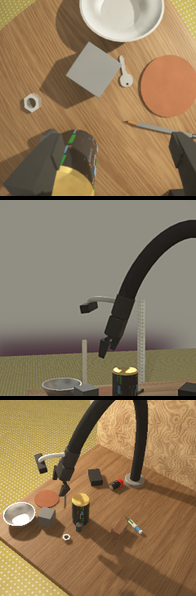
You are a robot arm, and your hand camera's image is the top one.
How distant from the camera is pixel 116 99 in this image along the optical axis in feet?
0.86

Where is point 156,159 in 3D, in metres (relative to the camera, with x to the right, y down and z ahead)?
(0.100, 0.110, 0.273)

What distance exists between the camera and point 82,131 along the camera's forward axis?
0.858 ft

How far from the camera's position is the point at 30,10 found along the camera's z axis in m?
0.25

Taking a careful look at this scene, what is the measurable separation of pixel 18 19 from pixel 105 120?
22.6 centimetres

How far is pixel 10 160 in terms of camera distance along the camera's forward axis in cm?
28.9

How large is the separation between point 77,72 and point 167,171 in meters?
0.24

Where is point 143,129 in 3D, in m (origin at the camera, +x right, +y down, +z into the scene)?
(0.073, 0.051, 0.266)

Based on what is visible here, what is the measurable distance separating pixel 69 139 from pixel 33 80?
113mm

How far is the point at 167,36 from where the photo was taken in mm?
243

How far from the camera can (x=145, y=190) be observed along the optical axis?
0.931ft

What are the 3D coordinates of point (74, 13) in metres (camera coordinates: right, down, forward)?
(-0.040, -0.133, 0.246)

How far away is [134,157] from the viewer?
0.27 m

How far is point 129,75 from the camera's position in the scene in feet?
0.83

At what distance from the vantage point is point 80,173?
0.15m
